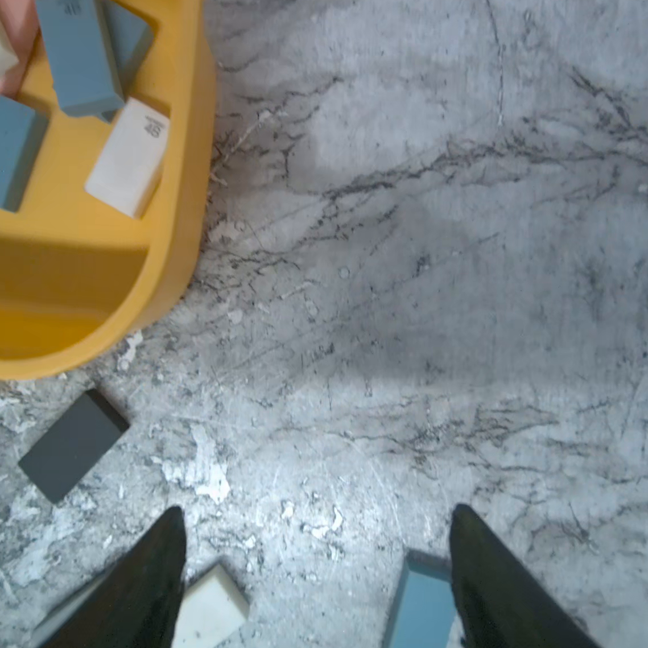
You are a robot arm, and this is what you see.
Q1. Ignore everything else; how wide is the dark grey eraser located at (72,453)?
A1. Looks like 2.6 cm.

Q2. Guess how far the white eraser located at (129,157) is from the lens.
A2. Maybe 17.0 cm.

Q3. Find the distance between the dark grey eraser located at (72,453) and the camera.
A3. Roughly 17.5 cm.

